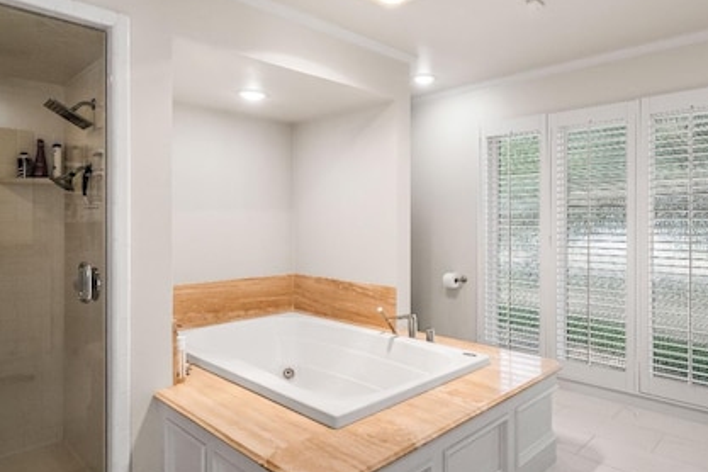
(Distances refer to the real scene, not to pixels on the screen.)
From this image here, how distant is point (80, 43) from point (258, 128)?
1921mm

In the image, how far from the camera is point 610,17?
269 cm

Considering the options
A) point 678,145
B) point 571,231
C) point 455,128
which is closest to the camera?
point 678,145

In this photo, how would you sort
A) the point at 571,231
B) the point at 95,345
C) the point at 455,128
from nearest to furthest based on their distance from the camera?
the point at 95,345 < the point at 571,231 < the point at 455,128

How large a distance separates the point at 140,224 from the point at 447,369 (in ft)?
5.50

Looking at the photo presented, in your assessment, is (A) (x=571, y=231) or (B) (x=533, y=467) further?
(A) (x=571, y=231)

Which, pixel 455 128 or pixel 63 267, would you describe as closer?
pixel 63 267

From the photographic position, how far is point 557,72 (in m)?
3.54

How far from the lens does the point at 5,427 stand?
8.02ft

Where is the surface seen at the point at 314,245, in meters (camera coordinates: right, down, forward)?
(-0.31, 0.08, 4.13)

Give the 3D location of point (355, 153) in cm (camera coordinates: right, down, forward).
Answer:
(3, -63, 373)

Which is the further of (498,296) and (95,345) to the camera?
(498,296)

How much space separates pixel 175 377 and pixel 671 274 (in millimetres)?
3029

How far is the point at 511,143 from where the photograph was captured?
12.5 feet

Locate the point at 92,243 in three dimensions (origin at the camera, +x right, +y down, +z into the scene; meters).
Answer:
(-1.19, 0.03, 2.39)

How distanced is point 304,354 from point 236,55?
210cm

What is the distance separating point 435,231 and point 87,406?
290cm

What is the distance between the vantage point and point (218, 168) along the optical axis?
3965 millimetres

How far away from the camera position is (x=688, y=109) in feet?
9.48

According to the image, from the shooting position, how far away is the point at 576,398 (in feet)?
11.2

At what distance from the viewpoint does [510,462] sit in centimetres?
222

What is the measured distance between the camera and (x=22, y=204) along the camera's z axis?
2.42m

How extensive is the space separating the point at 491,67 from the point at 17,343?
3.39 meters
